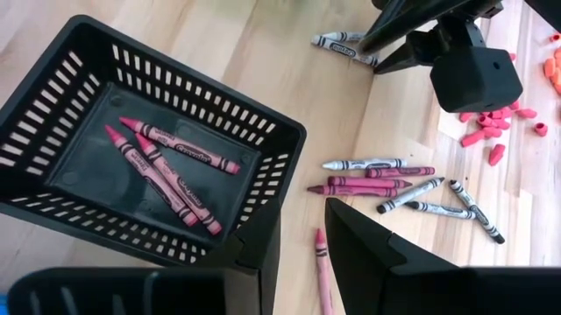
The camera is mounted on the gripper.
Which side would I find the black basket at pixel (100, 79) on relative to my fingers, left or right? Left
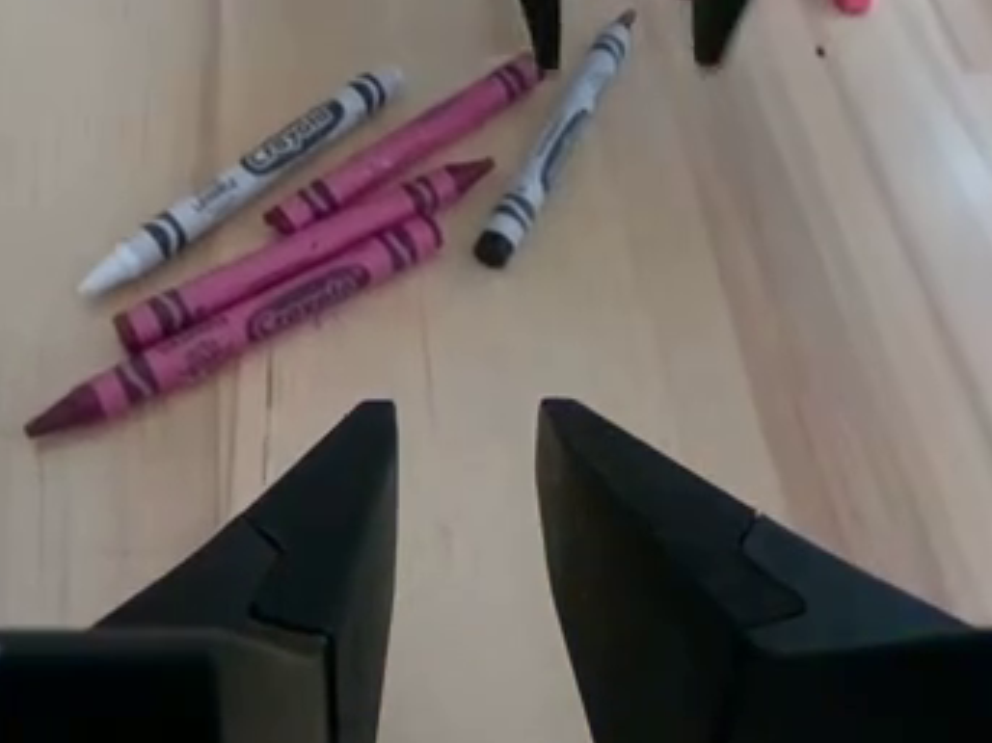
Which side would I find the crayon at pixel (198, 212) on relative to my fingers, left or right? Left
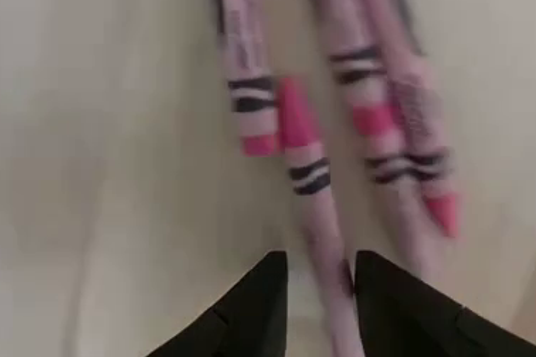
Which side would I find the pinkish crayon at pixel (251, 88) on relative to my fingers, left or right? Left
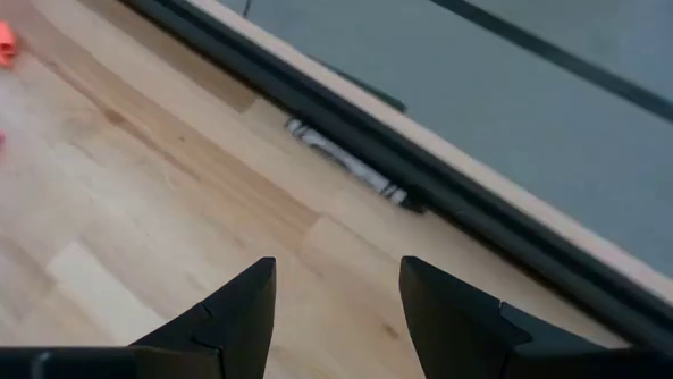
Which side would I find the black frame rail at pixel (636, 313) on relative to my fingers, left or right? Right
